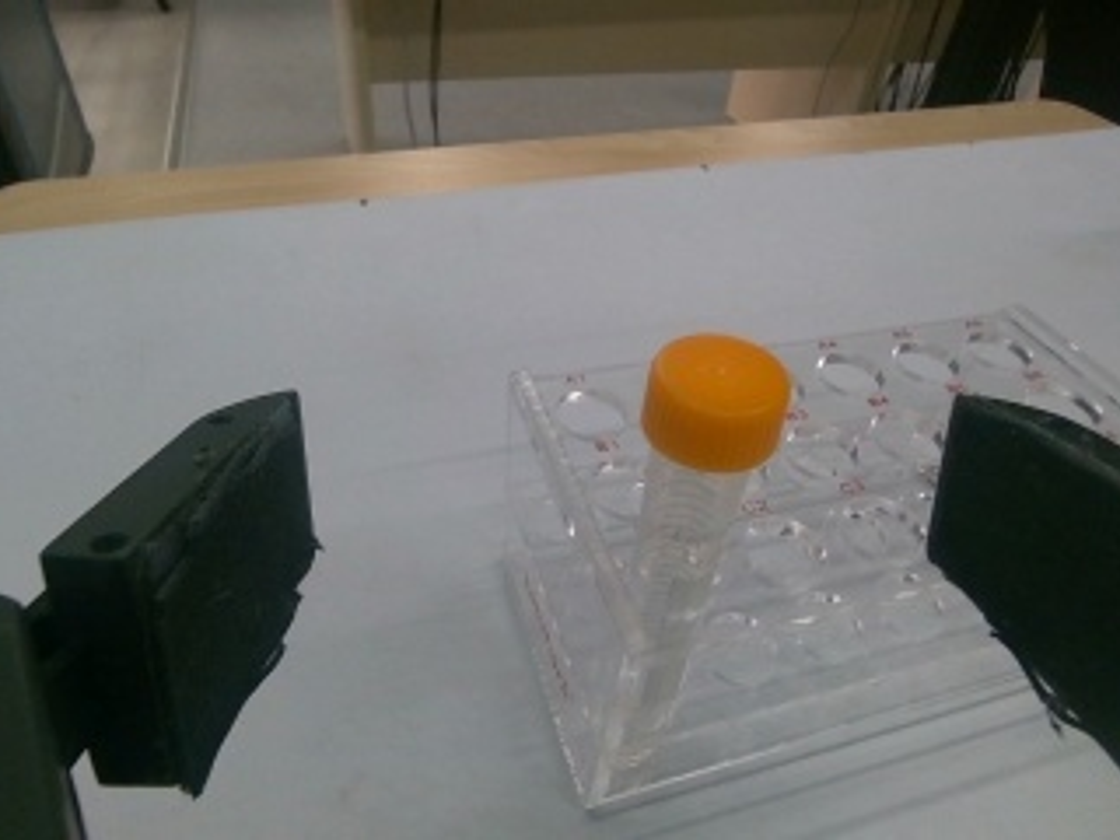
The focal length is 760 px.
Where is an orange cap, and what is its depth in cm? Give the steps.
Position in the image: (719, 386)
Edge pixels: (650, 383), (781, 423)
Span in pixels = √((781 - 650)² + (423 - 383)²) = 137 px
Actual span ≈ 1.9 cm
Distance from the camera = focal length · actual span / span in pixels = 760 · 1.9 / 137 = 10.5 cm
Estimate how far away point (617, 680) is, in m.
0.142
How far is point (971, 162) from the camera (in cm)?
48.0
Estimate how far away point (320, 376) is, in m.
0.291
